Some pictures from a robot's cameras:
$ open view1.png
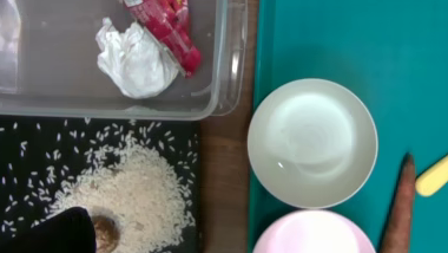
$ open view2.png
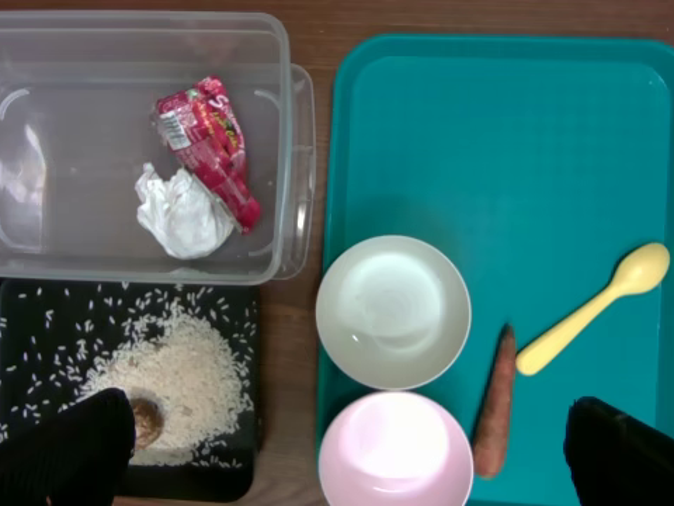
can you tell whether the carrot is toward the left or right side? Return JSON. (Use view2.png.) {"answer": "right"}
